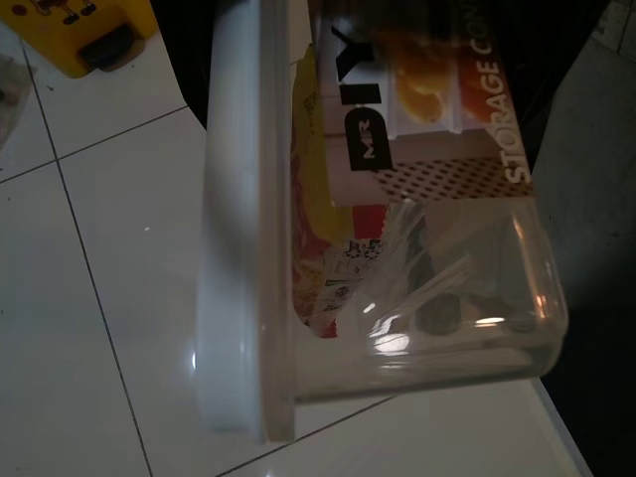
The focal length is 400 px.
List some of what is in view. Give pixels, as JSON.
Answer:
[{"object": "clear storage container", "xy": [397, 258]}]

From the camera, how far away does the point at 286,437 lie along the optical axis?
63mm

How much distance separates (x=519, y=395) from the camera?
0.53m

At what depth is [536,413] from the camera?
52.5 cm

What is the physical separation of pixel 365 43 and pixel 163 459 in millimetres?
611

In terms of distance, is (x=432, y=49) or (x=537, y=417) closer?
(x=432, y=49)

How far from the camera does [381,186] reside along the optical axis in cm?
6.2

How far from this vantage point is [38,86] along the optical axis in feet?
2.35

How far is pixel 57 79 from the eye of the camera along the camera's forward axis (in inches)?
28.24

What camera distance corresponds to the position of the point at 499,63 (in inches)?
2.69

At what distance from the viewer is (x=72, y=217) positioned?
62.6 cm

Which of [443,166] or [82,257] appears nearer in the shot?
[443,166]

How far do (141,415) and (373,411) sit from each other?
1.053 feet

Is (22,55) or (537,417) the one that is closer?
(537,417)

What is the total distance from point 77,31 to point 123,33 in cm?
7.5

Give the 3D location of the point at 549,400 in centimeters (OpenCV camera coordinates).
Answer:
(31.2, 21.2, 53.0)

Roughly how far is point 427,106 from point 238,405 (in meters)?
0.05

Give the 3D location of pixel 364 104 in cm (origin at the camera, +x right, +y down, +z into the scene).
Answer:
(0.7, -2.3, 6.4)
